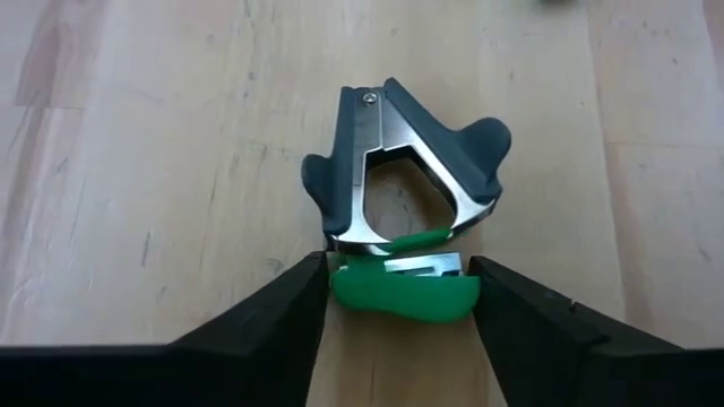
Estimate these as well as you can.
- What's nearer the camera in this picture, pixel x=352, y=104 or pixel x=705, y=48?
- pixel x=352, y=104
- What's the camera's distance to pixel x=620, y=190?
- 0.120 m
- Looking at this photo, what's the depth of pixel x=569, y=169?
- 0.121 m
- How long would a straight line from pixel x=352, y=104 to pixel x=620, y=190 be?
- 0.093 m
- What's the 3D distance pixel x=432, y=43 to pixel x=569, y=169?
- 0.064 m
